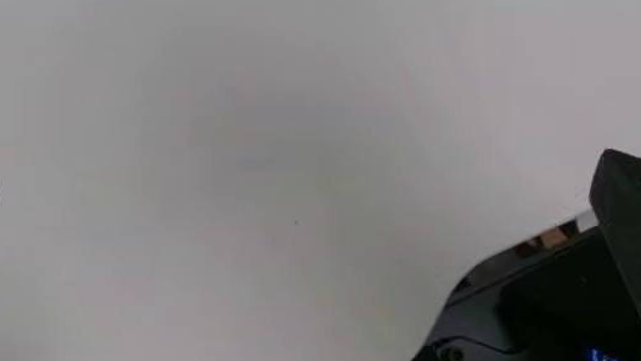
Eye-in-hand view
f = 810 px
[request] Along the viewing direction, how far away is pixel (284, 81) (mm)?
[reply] About 313 millimetres.
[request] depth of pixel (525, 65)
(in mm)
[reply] About 351 millimetres.
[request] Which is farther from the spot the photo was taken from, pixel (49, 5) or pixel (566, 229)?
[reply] Pixel (566, 229).
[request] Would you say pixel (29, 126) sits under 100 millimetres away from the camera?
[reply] Nope.
